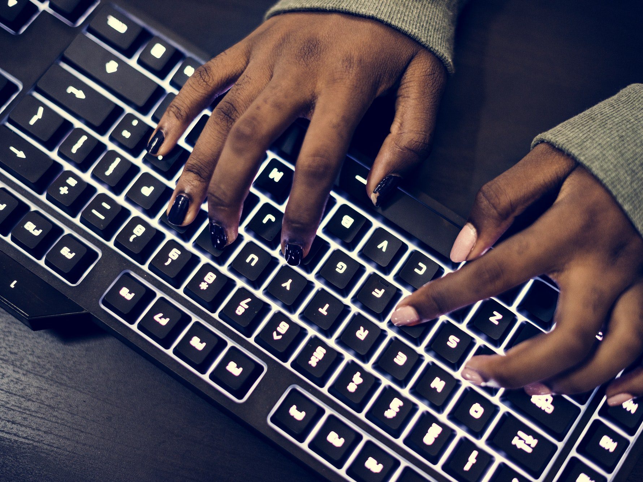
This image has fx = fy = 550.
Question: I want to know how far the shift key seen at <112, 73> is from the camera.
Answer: Roughly 27.7 cm

